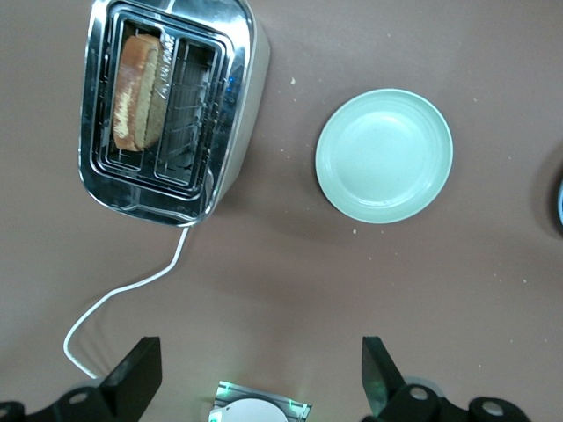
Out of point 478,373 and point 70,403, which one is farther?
point 478,373

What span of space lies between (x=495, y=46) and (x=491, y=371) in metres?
0.581

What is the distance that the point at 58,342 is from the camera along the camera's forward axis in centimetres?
67.2

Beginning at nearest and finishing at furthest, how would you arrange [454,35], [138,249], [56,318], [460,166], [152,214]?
[152,214], [454,35], [460,166], [138,249], [56,318]

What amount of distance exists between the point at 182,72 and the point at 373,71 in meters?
0.276

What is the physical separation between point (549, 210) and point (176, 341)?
69.5 cm

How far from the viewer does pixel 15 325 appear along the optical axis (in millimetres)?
662

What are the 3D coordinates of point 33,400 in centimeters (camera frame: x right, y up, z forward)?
(-54.0, -40.0, 72.9)

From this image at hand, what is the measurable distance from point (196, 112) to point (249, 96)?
0.058 m

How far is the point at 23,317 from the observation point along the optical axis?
0.654 metres

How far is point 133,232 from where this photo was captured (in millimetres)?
583

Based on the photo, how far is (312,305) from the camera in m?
0.619

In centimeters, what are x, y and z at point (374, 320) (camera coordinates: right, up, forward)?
(16.5, -19.4, 62.6)

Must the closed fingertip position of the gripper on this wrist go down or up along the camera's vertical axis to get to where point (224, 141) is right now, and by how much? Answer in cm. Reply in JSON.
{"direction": "up", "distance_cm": 13.6}

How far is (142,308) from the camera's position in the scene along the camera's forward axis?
63.6 cm

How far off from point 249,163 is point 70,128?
0.924 ft

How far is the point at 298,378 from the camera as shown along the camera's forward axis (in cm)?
68.1

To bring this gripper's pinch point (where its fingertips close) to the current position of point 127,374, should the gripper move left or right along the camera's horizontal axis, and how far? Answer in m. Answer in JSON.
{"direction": "left", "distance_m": 0.045}

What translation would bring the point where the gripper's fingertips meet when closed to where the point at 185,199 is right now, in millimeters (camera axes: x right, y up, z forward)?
(-96, 79, 200)

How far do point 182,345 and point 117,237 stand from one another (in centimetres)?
24.5

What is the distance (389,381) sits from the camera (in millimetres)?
114

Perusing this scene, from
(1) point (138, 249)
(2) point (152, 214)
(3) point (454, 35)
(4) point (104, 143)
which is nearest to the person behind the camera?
(4) point (104, 143)

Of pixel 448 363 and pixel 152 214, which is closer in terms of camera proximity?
pixel 152 214

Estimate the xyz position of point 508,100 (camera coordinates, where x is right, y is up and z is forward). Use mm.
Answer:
(325, 166, 489)

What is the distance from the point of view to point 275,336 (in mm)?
647

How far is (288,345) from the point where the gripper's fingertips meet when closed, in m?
0.523

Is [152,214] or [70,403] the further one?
[152,214]
